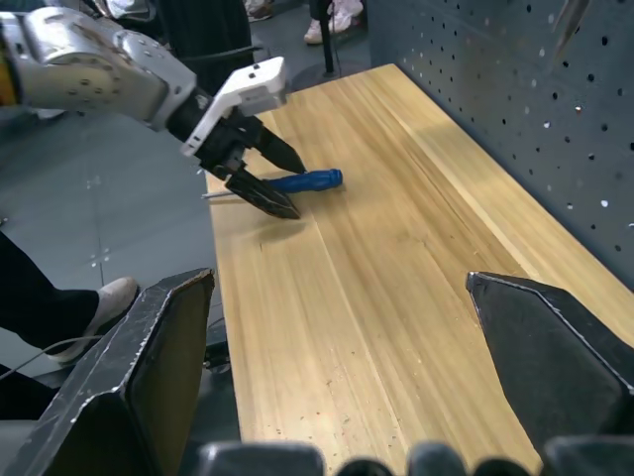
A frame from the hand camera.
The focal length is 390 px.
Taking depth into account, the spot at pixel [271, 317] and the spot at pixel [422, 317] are 11 cm apart.
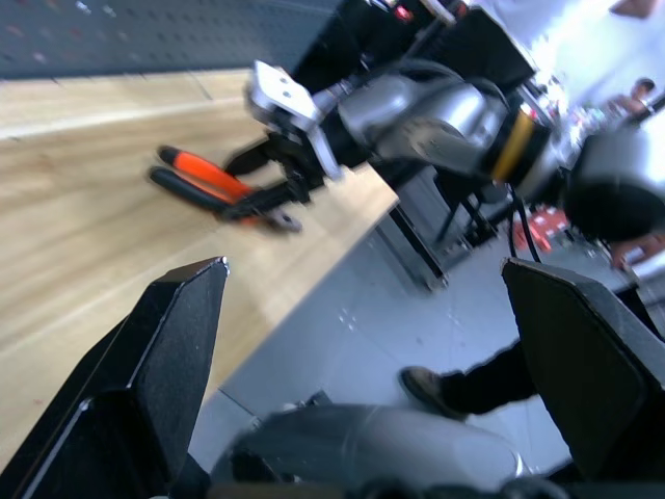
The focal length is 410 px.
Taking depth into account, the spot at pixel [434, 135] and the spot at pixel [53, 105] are 31 cm apart.
